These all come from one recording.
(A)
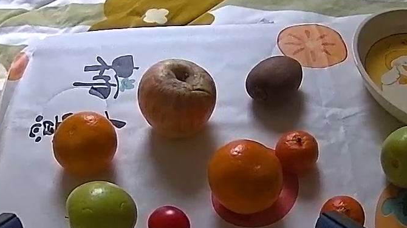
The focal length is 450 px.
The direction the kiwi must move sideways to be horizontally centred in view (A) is left.
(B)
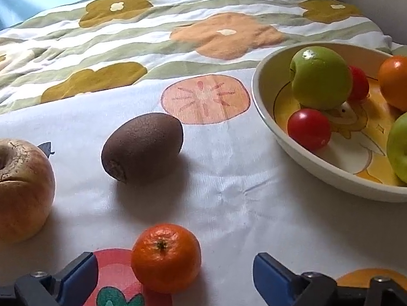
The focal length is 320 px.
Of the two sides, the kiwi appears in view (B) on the left.
